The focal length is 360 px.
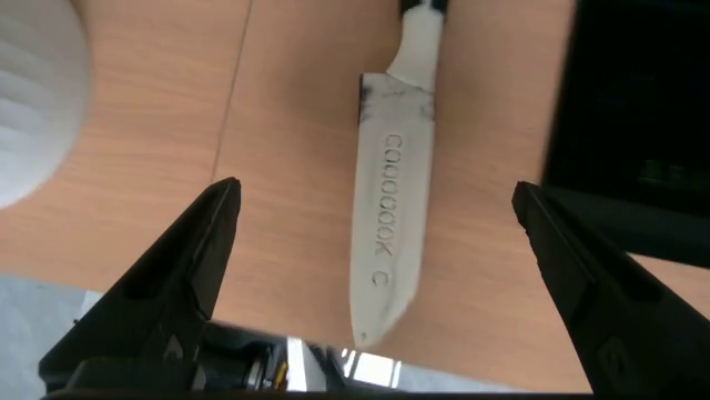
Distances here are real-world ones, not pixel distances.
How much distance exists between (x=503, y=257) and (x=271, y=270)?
5.42 inches

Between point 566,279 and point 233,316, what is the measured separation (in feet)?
0.599

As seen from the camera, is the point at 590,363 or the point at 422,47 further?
the point at 422,47

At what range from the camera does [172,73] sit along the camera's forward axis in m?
0.227

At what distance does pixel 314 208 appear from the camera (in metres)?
0.218

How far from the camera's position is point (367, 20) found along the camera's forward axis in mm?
224

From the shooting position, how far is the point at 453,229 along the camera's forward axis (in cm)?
21.4

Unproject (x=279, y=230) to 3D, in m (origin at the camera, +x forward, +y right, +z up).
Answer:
(0.218, -0.045, -0.018)

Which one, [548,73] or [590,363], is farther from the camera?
[548,73]

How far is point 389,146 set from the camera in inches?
8.10

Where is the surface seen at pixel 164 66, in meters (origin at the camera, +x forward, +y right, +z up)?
(0.228, -0.120, 0.086)

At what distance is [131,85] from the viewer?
0.228m

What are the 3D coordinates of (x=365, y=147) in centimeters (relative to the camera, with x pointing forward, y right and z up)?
(20.8, 0.7, 3.1)

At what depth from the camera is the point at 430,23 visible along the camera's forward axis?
20.4 centimetres

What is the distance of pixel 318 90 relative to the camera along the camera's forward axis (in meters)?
0.223

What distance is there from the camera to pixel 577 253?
0.094 meters

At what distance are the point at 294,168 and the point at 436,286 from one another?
0.361 ft

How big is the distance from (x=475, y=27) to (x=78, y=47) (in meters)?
0.247

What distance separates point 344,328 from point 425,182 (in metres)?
0.097

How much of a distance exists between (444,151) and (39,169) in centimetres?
23.3

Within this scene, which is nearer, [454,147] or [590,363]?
[590,363]
